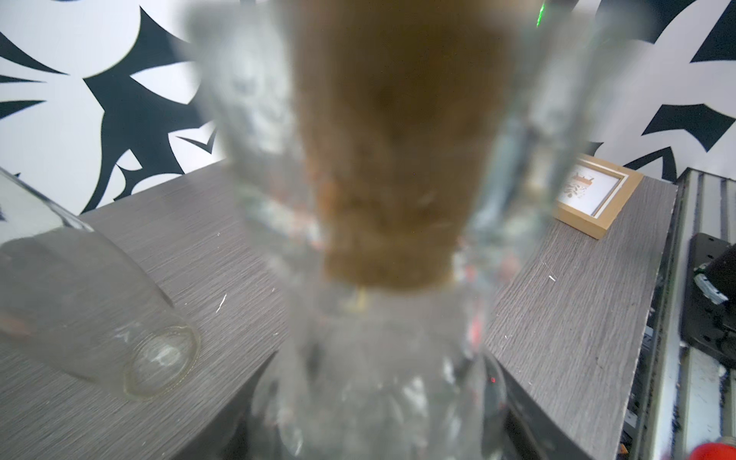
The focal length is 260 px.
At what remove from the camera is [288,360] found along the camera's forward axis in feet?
0.269

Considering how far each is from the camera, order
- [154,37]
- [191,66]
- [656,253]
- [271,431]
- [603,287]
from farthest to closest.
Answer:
[191,66] → [154,37] → [656,253] → [603,287] → [271,431]

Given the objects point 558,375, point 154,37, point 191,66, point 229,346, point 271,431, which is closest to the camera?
point 271,431

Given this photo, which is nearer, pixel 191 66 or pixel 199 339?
pixel 199 339

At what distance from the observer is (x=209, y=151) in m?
0.561

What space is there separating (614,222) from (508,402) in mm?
481

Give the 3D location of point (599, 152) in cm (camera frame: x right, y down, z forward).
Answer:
(51.1, -14.5, 58.8)

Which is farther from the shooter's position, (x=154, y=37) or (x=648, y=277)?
(x=154, y=37)

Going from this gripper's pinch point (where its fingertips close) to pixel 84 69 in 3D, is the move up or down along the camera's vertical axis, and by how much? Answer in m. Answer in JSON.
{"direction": "up", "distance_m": 0.266}

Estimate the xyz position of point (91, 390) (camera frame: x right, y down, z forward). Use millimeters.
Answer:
(-279, 157, 254)

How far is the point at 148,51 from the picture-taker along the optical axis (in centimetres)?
43.3

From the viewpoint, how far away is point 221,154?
585mm

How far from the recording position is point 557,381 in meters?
0.253

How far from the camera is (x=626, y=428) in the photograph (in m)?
0.234

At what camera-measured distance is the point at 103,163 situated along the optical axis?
451mm

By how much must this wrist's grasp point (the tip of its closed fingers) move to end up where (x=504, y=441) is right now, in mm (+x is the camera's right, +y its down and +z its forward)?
(35, 6, -25)

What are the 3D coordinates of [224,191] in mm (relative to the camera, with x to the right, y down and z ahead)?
(-283, -51, 482)

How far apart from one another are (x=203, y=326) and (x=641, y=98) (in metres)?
0.821

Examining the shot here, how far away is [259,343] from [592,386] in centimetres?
34.0

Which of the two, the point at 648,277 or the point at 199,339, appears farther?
the point at 648,277

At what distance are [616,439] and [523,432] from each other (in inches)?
10.53

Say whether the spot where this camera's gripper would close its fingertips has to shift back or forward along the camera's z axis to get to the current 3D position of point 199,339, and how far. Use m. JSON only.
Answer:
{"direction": "forward", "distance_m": 0.190}

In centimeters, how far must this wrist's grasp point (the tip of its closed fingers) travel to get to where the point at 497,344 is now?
23.8

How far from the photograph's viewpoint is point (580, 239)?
38.5 centimetres

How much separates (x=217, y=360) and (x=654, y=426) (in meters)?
0.421

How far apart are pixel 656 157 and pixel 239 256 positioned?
0.807 meters

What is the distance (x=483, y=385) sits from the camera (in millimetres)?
71
